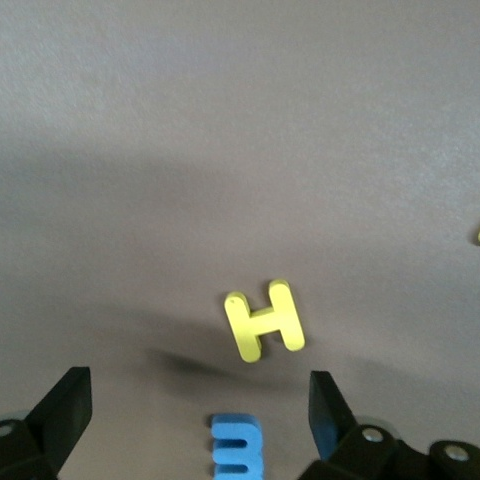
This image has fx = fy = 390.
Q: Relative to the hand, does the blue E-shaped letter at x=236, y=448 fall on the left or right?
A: Right.
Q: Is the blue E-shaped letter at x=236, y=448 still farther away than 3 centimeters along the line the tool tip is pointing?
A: No.
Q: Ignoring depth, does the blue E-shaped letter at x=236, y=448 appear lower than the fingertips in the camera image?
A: Yes.
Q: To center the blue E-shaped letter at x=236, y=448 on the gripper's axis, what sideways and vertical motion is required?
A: Right 1.6 centimeters and down 3.5 centimeters.
